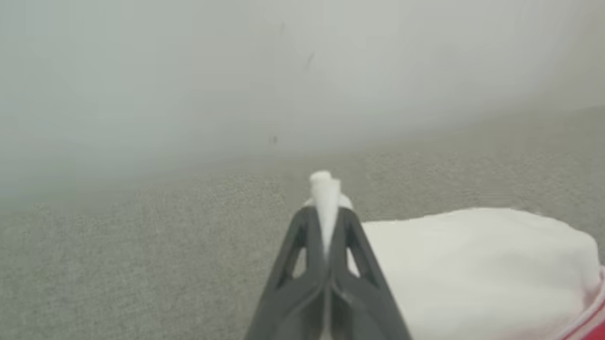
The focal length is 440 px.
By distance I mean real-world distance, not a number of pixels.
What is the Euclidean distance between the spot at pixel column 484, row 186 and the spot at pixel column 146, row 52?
approximately 11.8 inches

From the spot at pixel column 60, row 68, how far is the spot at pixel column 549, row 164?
approximately 16.7 inches

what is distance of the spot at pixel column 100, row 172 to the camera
approximately 16.3 inches

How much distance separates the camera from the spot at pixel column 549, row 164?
approximately 15.4 inches

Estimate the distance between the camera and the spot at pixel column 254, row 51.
approximately 16.4 inches

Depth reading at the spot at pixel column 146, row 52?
approximately 14.8 inches

